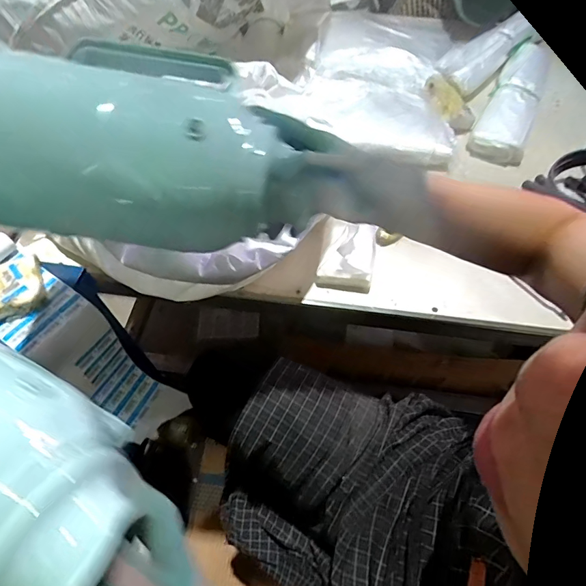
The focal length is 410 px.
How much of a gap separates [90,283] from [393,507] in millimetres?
535

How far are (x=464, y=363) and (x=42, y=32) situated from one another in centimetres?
110.7

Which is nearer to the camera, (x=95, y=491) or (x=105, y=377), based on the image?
(x=95, y=491)

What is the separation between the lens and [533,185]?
70.8 cm

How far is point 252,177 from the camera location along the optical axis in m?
0.351

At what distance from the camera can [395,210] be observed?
402mm

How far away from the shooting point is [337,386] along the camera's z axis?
58.5 cm

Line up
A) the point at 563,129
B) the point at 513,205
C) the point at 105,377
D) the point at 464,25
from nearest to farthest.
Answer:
the point at 513,205, the point at 105,377, the point at 563,129, the point at 464,25

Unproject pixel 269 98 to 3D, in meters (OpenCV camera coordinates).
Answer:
(-0.037, -0.305, 0.642)

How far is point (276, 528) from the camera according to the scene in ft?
2.164

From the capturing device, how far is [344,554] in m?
0.506

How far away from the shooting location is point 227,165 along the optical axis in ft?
1.151

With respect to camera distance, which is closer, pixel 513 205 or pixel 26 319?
pixel 513 205

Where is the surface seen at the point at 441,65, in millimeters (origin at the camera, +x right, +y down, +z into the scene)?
(345, -529, 950)

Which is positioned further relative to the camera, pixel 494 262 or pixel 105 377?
pixel 105 377

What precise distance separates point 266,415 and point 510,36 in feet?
3.550

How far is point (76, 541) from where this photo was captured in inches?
9.09

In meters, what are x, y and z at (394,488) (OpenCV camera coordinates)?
(0.126, 0.242, 0.507)

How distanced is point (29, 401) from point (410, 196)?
1.134 feet

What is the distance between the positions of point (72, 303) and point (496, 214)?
56.4 cm

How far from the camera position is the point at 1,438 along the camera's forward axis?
0.811 ft

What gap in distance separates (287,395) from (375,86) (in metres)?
0.732

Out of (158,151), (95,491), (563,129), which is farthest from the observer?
(563,129)
